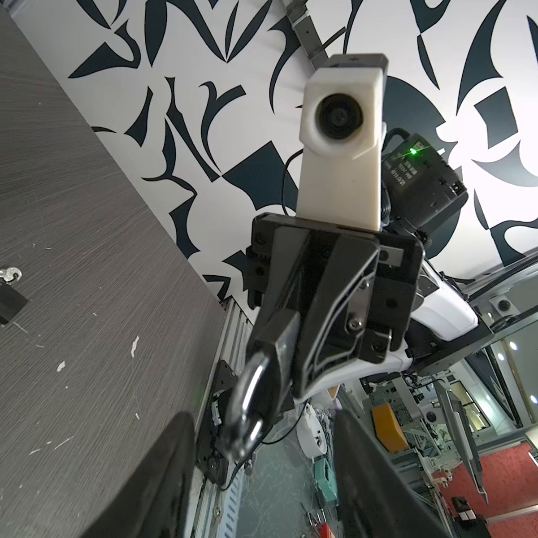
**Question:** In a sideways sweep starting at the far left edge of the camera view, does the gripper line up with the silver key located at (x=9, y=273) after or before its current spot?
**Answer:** Before

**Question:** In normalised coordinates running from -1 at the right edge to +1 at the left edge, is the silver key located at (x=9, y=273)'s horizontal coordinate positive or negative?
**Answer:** Positive

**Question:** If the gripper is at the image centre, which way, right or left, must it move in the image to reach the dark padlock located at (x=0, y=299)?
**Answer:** Left

